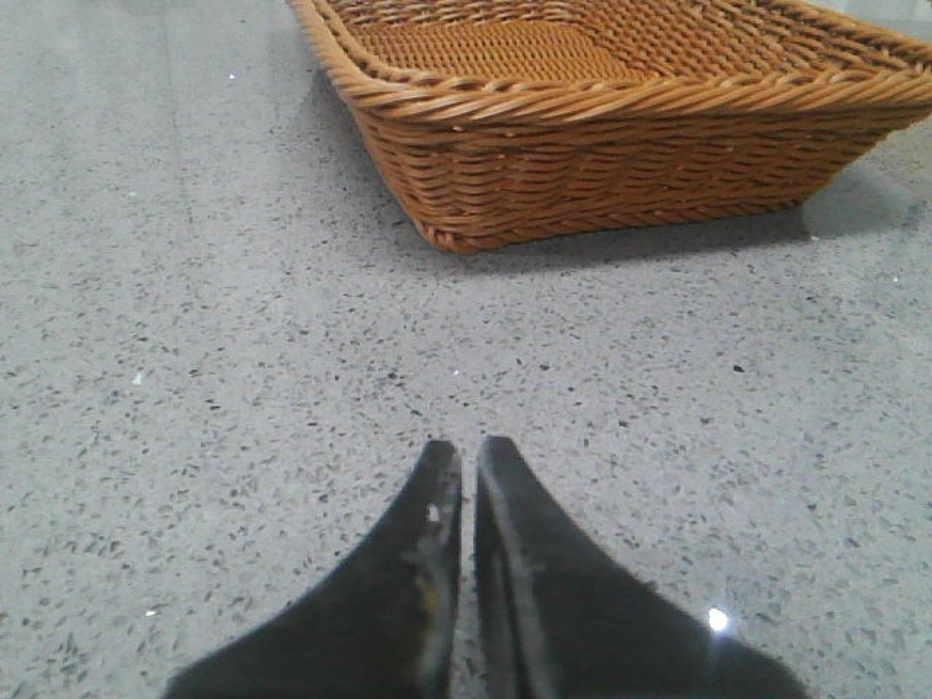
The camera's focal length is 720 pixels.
(1) Give the along-axis distance from the fingertip plane to the brown wicker basket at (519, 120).
(A) 7cm (B) 11cm
Solution: (B) 11cm
(2) Align with the brown wicker basket: left or right?
(A) right (B) left
Solution: (A) right
(3) According to the camera on the gripper, do we move up or down to point at the brown wicker basket?
(A) up (B) down
Solution: (A) up
